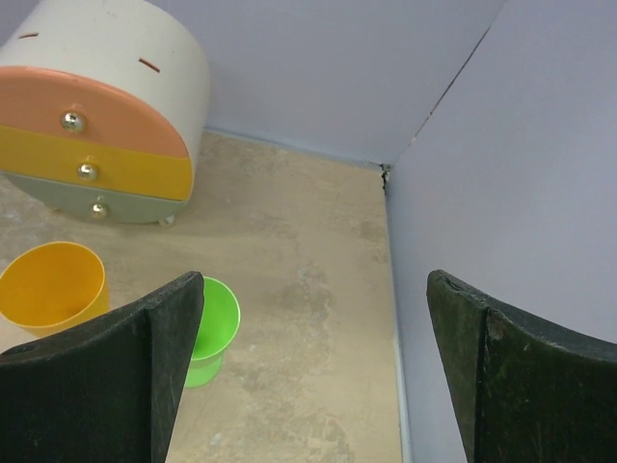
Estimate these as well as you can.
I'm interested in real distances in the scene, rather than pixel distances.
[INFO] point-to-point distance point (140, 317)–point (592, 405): 10 centimetres
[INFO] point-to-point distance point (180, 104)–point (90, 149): 11 centimetres
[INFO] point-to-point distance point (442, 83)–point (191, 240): 49 centimetres
